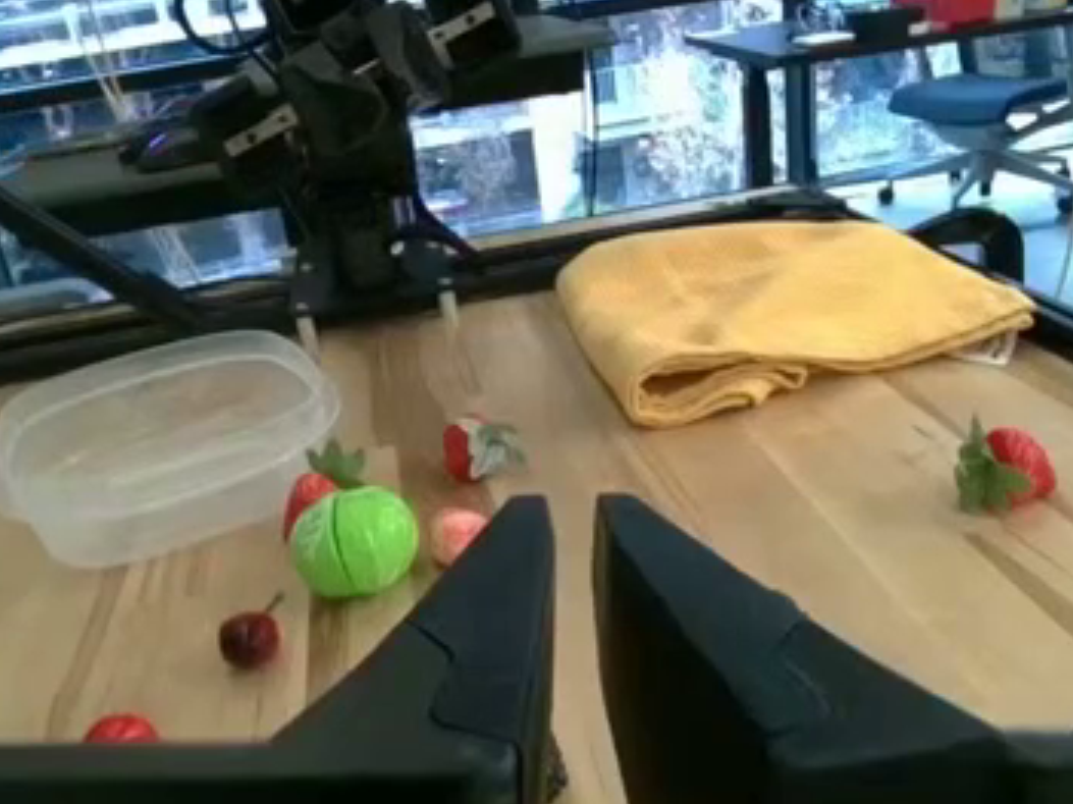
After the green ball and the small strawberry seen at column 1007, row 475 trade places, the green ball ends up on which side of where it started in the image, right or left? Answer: right
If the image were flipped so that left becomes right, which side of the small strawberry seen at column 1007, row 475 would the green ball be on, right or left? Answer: right
